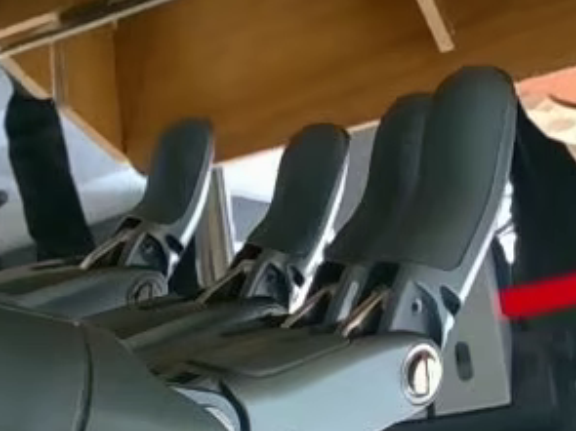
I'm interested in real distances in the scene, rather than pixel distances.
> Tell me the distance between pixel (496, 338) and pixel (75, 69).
90.3 centimeters
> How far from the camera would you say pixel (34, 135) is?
217.9 centimeters
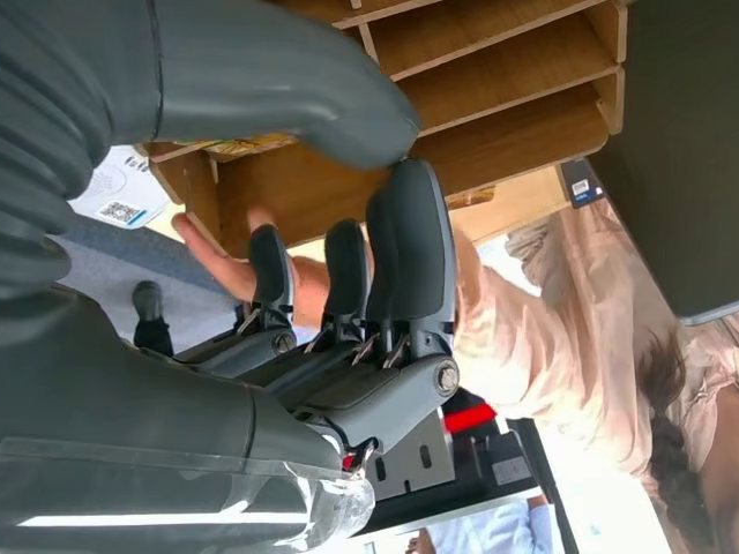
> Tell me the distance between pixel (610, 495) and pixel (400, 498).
250.9 centimeters
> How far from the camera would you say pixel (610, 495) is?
288.4 centimeters
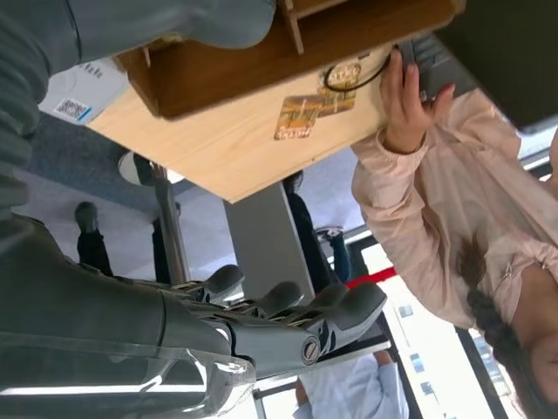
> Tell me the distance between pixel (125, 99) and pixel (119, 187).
164.5 centimeters
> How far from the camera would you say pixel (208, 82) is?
24.7 centimeters
